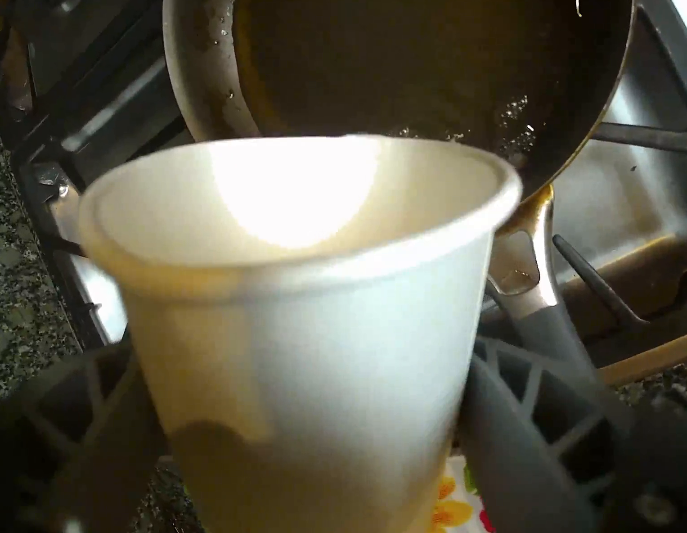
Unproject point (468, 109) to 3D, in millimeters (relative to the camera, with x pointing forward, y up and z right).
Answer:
(191, 69, 57)

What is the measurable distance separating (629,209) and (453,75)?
120 mm

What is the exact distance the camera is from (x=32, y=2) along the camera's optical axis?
0.997 feet

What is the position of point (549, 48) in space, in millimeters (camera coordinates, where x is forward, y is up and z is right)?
(169, 89, 87)

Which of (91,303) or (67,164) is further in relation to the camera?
(91,303)

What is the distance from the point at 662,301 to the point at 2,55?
523mm

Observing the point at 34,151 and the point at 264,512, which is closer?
the point at 264,512

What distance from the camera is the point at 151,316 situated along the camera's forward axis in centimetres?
6.2

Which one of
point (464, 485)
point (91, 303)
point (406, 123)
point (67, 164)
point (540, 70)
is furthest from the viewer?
point (91, 303)

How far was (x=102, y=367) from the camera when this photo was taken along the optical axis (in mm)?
85

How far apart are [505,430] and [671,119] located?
0.170 m

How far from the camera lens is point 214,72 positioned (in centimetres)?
21.7

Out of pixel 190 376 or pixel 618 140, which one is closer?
pixel 190 376

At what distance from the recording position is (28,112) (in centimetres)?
32.8

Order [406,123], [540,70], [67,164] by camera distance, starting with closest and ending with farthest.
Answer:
[540,70]
[406,123]
[67,164]

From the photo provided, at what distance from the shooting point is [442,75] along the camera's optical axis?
0.191 metres

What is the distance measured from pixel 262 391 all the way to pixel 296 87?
19.0 centimetres

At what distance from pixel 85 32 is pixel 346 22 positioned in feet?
0.750

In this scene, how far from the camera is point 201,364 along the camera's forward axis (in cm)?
6.2

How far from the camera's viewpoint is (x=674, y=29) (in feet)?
0.511

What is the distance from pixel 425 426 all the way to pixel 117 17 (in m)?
0.323

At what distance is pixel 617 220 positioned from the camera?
0.741 ft

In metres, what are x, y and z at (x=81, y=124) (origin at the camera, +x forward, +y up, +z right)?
(0.310, 0.108, -0.205)
